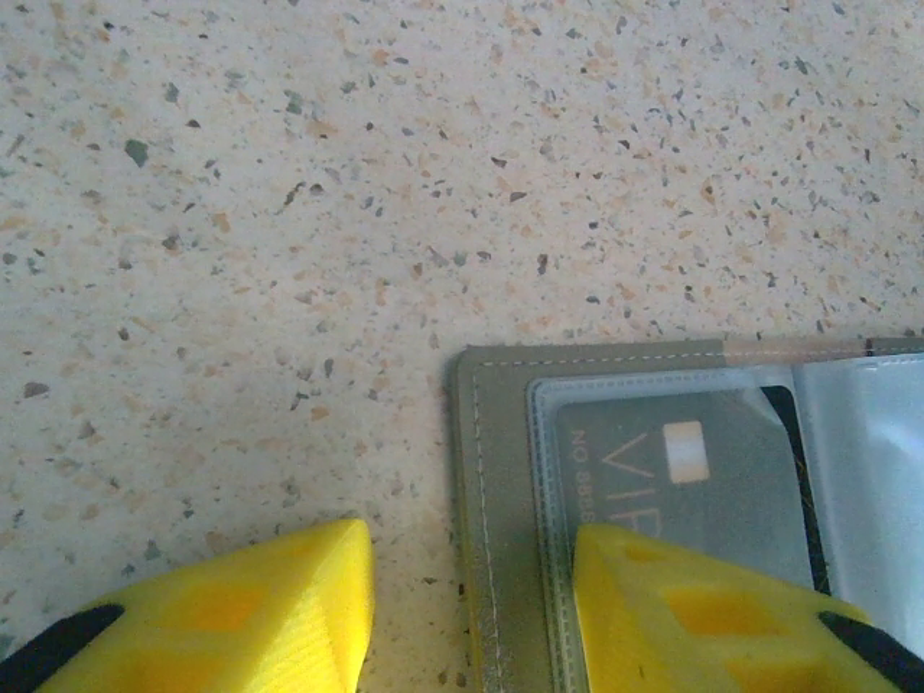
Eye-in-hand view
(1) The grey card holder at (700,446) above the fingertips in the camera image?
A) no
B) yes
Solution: B)
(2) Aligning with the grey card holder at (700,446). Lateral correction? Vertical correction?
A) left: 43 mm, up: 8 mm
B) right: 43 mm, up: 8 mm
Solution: B)
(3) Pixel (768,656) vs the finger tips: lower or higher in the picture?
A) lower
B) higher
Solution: A)
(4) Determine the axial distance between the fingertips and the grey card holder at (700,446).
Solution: 19 mm.
